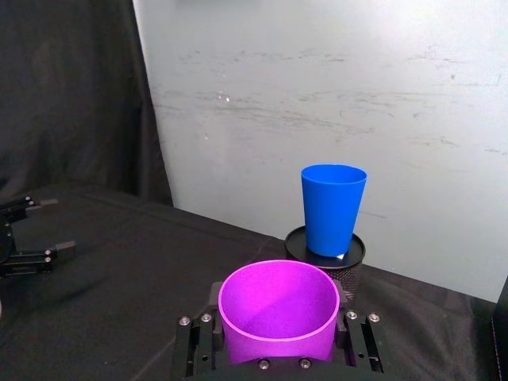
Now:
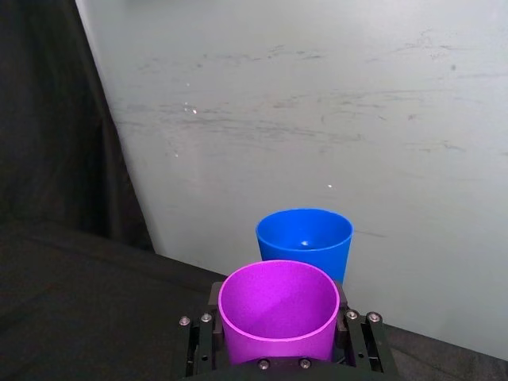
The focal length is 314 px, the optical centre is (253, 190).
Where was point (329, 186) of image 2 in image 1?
hidden
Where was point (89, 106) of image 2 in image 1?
[133, 89]
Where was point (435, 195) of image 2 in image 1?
[430, 183]
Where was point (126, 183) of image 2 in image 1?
[158, 160]
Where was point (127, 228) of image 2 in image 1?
[155, 200]
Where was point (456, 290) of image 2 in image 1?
[443, 267]
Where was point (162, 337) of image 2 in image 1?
[208, 267]
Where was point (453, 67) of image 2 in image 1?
[452, 77]
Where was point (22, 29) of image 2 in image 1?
[88, 18]
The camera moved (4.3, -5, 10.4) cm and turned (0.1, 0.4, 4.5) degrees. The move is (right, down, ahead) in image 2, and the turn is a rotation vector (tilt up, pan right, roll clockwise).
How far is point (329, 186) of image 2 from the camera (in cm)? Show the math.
Same point in image 1: hidden, so can't triangulate
Estimated depth ≈ 61.5 cm
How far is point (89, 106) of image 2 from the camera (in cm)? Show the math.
Same point in image 1: (133, 89)
Lens distortion: small
Without the rotation = (133, 89) rotated by (-0.1, -0.4, -4.5) degrees = (123, 99)
Shift in x = 123 - 89 = 34 px
Pixels from centre = 123 - 253 = -130 px
Depth = (focal length · move right - pixels from centre · move ahead) / shift = (314 · 4.3 - (-130) · 10.4) / 34 = (1350.2 - (-1352)) / 34 = 2702.2 / 34 = 79.5 cm
